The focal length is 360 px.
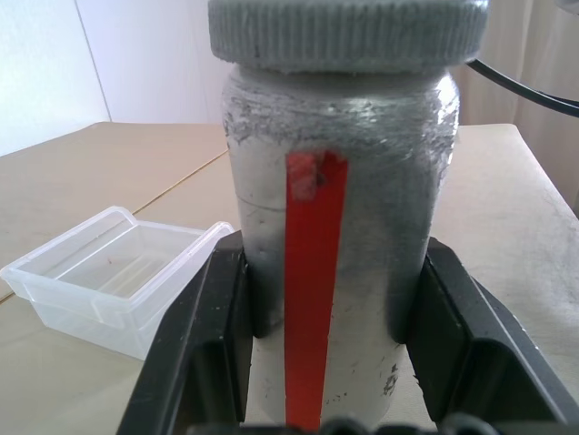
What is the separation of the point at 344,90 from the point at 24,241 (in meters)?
0.365

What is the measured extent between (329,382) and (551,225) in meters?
0.290

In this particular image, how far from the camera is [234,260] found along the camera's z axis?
0.077 m

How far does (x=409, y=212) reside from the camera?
62mm

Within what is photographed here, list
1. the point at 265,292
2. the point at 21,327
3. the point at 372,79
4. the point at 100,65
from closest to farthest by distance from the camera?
the point at 372,79
the point at 265,292
the point at 21,327
the point at 100,65

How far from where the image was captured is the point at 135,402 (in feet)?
0.183

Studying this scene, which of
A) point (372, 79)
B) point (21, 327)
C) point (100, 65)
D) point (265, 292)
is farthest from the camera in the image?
point (100, 65)

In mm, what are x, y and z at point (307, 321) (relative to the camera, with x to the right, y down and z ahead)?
(4, 20, 70)

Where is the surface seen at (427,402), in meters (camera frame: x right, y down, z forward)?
(0.028, 0.038, 0.073)

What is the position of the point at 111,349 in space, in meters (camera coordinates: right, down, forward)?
(-0.098, 0.073, 0.195)

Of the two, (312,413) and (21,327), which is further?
(21,327)

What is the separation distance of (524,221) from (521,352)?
0.280m

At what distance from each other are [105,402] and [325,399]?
0.136 meters

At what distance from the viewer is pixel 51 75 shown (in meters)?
0.674

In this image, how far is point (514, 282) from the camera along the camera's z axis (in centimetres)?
22.8

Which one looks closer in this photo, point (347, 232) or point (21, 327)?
point (347, 232)

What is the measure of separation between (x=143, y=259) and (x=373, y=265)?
24.4 centimetres

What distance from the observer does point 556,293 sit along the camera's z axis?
217mm

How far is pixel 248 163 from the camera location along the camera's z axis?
0.209 feet

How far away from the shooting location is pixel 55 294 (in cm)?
18.1

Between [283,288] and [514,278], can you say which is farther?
[514,278]

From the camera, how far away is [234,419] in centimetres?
7.0

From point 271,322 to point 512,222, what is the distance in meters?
0.286
